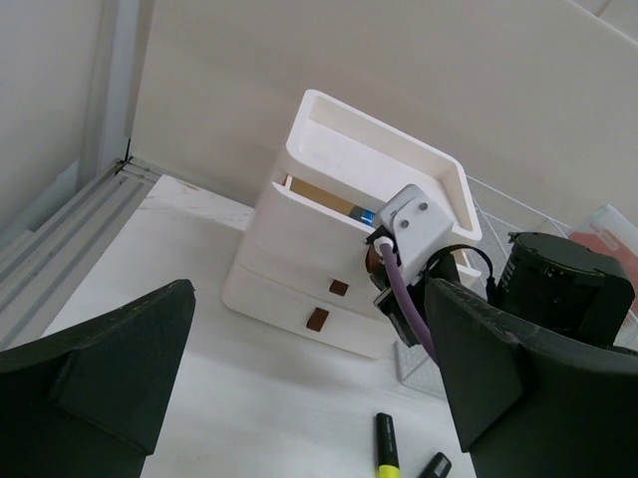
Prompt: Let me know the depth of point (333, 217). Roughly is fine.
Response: 0.42 metres

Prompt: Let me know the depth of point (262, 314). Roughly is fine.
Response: 0.56 metres

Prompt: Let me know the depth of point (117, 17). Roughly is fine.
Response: 0.66 metres

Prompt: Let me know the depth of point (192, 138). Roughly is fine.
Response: 0.73 metres

